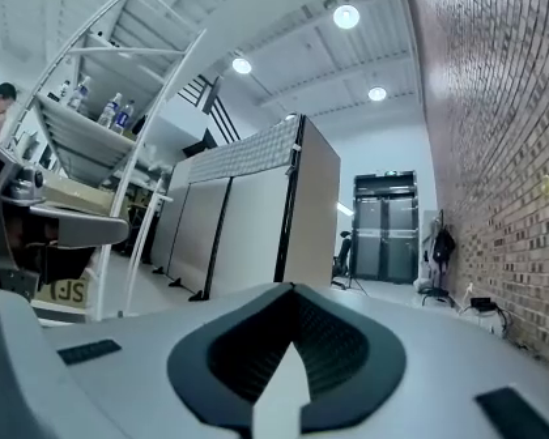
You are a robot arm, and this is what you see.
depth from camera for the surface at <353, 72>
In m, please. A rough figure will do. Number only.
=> 4.30
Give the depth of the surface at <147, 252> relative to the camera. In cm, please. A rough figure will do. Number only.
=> 308
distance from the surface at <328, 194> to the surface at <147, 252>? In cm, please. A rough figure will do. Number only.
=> 305
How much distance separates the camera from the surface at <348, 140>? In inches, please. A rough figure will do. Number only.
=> 236
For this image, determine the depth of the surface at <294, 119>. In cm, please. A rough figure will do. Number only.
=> 153
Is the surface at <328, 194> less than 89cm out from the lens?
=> no
